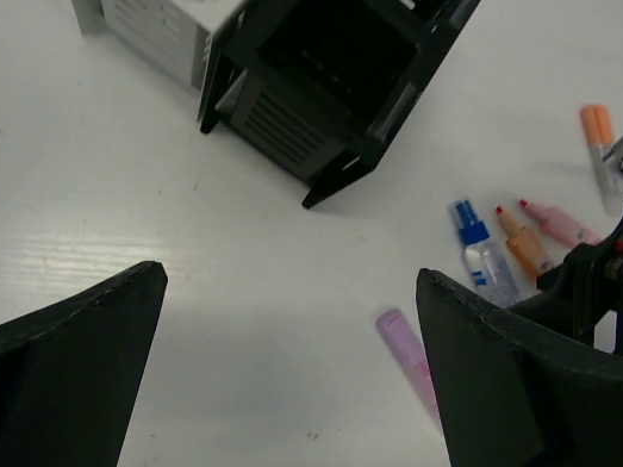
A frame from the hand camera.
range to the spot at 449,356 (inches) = 5
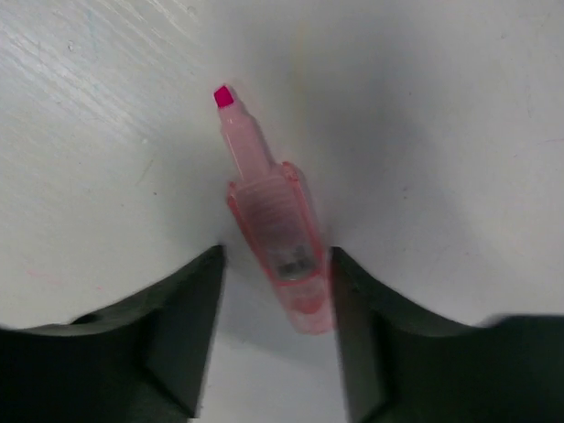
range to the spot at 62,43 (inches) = 4
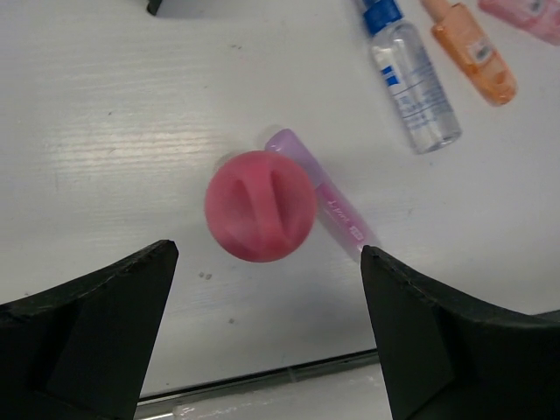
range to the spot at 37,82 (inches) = 8
